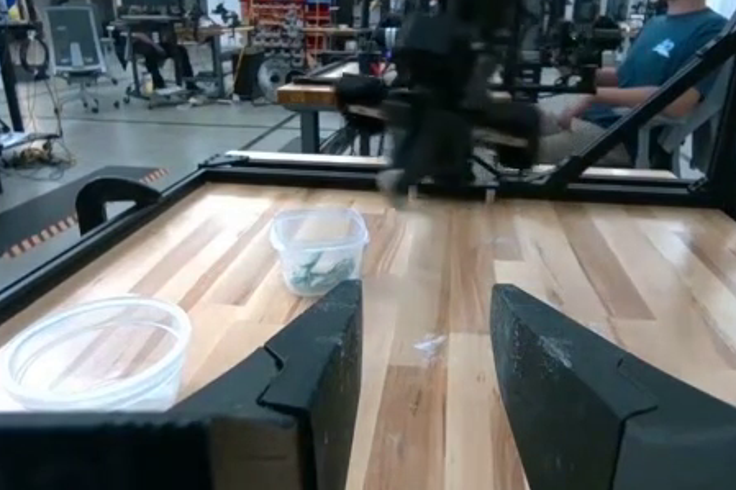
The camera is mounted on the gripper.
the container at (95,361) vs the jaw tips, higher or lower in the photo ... lower
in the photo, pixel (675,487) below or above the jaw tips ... below
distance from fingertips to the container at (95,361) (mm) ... 366
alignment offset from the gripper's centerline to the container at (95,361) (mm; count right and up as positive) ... (-224, -174)
